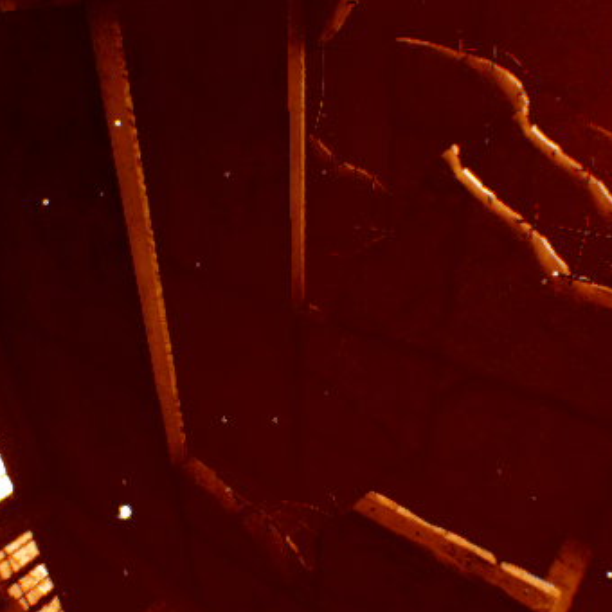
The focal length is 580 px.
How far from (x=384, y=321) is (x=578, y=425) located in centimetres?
289

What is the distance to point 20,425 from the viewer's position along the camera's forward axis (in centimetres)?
1127

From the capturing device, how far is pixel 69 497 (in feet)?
39.3

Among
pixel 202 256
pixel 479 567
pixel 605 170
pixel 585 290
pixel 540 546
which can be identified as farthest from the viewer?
pixel 605 170

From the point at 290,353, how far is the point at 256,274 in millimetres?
1534

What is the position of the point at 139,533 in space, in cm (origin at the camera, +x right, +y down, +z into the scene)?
(-315, 431, 1027)

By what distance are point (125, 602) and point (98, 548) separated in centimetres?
255

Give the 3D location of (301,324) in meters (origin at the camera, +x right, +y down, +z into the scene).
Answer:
(-0.11, 0.36, 9.78)

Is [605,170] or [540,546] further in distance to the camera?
[605,170]

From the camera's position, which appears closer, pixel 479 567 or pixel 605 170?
pixel 479 567

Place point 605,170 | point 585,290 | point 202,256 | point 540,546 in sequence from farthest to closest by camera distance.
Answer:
point 605,170, point 202,256, point 540,546, point 585,290

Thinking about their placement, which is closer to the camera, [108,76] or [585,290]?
[108,76]

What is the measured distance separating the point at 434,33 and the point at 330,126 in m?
3.29

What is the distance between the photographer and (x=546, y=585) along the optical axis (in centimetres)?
539

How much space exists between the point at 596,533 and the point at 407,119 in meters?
6.90

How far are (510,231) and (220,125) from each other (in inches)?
182

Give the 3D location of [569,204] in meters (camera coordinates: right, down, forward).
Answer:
(3.79, -1.43, 8.97)

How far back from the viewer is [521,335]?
24.7 ft

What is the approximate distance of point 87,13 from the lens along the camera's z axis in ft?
17.8

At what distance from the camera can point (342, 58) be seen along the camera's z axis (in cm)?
1415

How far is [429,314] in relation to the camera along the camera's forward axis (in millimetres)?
8253

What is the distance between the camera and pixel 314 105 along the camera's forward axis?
15097mm

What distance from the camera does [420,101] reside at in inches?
386
